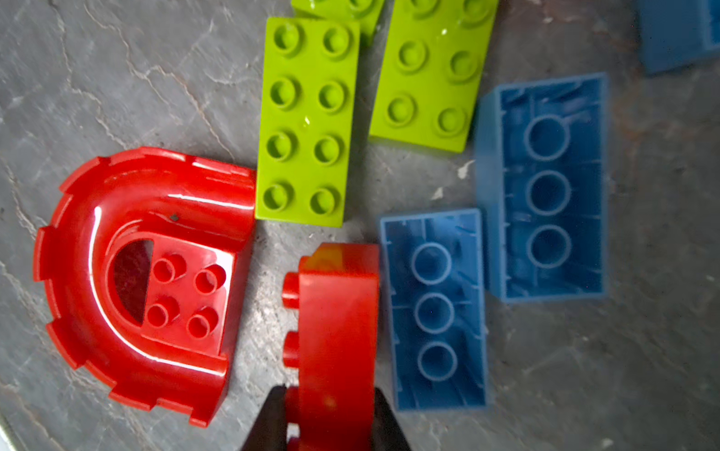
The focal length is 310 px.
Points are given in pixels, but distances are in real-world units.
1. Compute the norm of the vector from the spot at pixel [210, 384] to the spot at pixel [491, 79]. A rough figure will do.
I get 160mm.
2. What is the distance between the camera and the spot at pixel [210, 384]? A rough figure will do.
It's 123mm away.
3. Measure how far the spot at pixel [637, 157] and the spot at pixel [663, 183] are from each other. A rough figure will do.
Just about 13mm.
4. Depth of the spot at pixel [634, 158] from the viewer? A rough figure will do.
That's 125mm.
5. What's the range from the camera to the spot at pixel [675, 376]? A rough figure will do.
The depth is 134mm.
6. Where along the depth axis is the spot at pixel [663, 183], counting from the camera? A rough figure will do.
Depth: 126mm.
